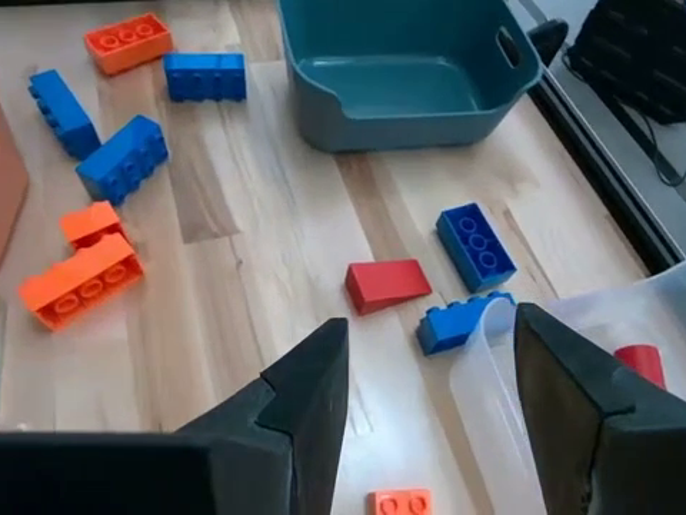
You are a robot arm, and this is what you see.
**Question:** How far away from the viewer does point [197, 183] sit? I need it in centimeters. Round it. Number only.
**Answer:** 37

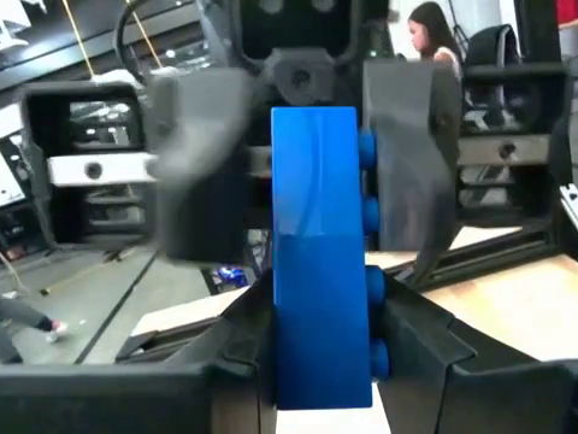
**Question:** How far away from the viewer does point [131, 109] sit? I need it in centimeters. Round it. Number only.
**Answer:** 14

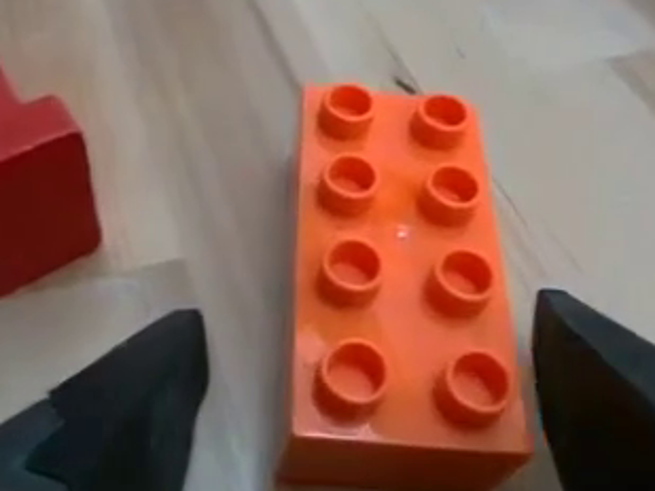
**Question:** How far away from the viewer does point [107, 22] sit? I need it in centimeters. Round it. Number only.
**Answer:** 15

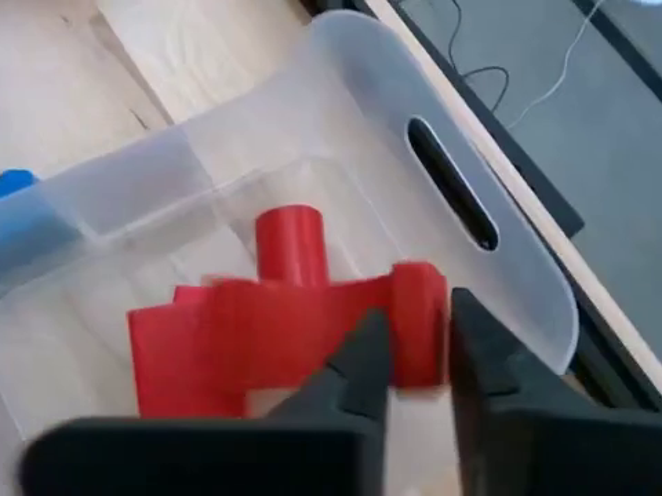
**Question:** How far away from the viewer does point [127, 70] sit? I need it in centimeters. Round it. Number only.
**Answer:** 23

